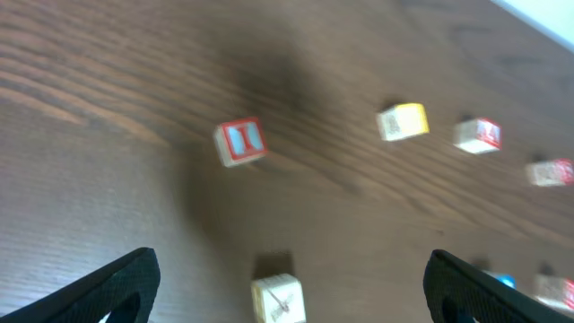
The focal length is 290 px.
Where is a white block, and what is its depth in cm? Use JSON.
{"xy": [477, 133], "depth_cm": 33.1}
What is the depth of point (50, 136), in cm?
20.1
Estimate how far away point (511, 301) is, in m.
0.062
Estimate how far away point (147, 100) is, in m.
0.229
